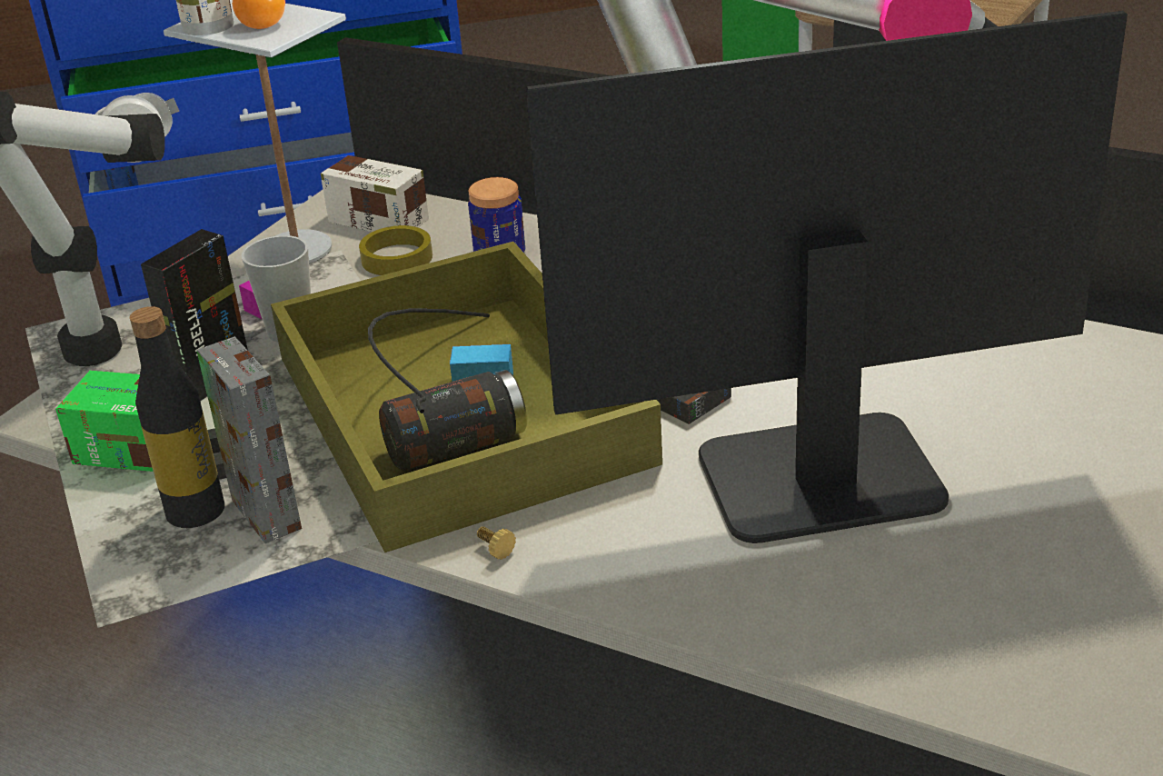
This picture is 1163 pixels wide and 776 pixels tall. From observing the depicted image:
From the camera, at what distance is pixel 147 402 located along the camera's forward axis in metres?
1.45

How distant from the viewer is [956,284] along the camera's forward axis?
1431 mm

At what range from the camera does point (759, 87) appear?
50.65 inches

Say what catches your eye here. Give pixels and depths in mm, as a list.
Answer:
- bolt (498, 542): 1441 mm

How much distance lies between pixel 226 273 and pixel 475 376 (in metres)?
0.33

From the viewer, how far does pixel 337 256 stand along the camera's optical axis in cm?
199.2

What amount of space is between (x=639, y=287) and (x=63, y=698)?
1307 mm

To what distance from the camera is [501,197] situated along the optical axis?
1.90 m

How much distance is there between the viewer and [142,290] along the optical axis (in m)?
2.88

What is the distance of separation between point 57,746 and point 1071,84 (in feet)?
5.33

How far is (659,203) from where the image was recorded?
4.359ft

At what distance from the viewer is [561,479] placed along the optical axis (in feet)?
4.99

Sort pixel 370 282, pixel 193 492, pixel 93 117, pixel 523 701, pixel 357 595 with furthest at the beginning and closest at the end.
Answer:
pixel 357 595 > pixel 523 701 > pixel 370 282 > pixel 93 117 > pixel 193 492

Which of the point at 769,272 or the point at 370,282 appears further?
the point at 370,282

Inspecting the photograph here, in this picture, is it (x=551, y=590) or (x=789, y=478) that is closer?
(x=551, y=590)

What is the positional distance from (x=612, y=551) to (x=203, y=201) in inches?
56.62

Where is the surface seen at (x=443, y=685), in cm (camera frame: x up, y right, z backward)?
(-43.1, -20.0, -221.0)

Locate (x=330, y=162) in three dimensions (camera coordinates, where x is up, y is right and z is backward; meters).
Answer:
(0.392, -0.436, -2.647)
